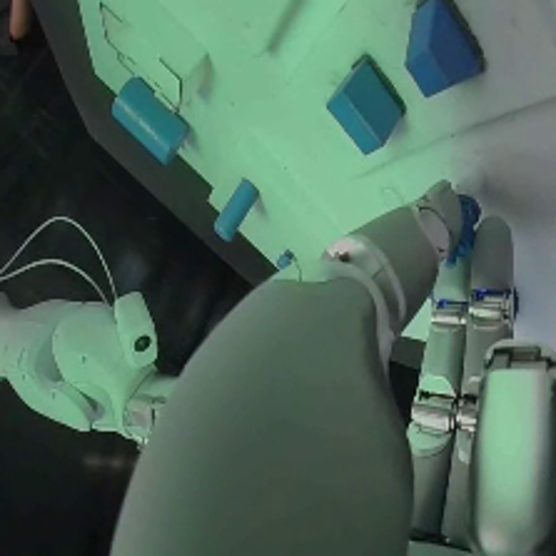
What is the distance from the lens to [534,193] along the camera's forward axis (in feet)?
0.325

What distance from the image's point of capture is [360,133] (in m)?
0.111

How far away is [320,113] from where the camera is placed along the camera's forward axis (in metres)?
0.151

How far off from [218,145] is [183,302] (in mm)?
986

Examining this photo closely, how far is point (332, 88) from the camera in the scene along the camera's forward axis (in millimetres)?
130

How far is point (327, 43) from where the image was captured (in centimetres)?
11.4

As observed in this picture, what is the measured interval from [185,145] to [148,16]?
137mm

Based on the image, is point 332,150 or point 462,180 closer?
point 462,180

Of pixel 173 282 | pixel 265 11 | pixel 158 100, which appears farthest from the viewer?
pixel 173 282

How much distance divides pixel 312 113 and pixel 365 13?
0.063 metres

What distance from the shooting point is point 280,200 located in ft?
0.794

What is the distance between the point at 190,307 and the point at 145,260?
0.226m

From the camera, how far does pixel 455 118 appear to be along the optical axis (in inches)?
3.89

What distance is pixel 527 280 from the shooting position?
13.2 cm

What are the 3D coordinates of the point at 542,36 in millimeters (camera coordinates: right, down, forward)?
(61, -53, 60)

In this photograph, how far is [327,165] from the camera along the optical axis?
0.610 feet

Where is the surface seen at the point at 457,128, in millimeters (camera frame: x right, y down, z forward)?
(59, -44, 101)

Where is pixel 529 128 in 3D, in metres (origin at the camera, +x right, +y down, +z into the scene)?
(0.077, -0.043, 0.084)

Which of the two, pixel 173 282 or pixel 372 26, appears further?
pixel 173 282

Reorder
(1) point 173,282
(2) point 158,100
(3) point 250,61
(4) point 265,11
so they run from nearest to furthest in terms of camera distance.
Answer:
(4) point 265,11 < (3) point 250,61 < (2) point 158,100 < (1) point 173,282

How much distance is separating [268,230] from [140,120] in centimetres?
13.1

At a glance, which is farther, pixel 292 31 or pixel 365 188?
pixel 365 188

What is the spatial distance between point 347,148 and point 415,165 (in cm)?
3.4
